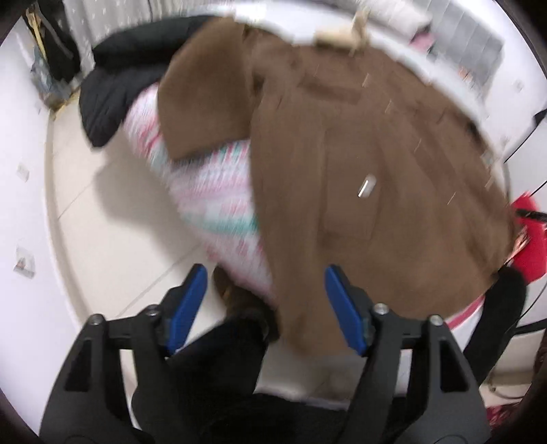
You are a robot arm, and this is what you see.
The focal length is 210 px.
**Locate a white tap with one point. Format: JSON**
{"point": null}

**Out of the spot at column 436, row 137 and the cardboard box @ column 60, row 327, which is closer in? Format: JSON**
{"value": null}

**Check whether the camera can see a large brown coat. Format: JSON**
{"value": true}

